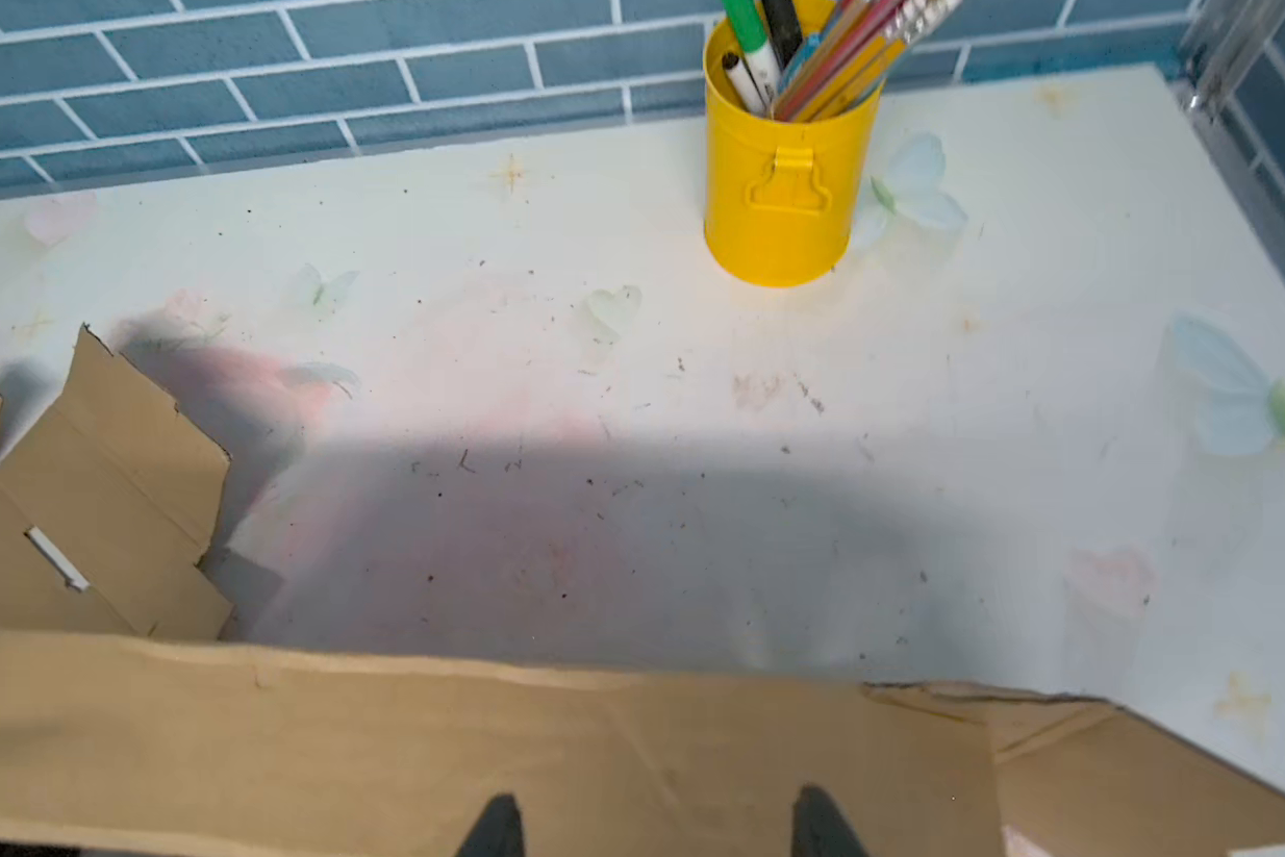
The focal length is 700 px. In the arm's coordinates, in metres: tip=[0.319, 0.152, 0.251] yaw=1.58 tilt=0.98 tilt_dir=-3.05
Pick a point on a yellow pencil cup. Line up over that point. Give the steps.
Yellow pencil cup: at (786, 171)
Spot straight below the gripper: (682, 836)
Offset right in the image ≈ 0.058 m
Offset up in the image ≈ 0.276 m
Image right, in the arm's axes = (cos(yaw), sin(yaw)) = (cos(1.58), sin(1.58)) = (-0.009, 1.000)
Image up, in the arm's axes = (-sin(yaw), cos(yaw)) = (-1.000, -0.009)
Move = offset right × image right + offset up × image up = 0.058 × (-0.009, 1.000) + 0.276 × (-1.000, -0.009) = (-0.277, 0.056) m
Target = tip + move = (0.319, 0.152) + (-0.277, 0.056) = (0.042, 0.208) m
Length of the move = √((-0.277)² + 0.056²) = 0.283 m
Lined up to begin with (within 0.02 m)? 0.283 ≥ 0.02, so no
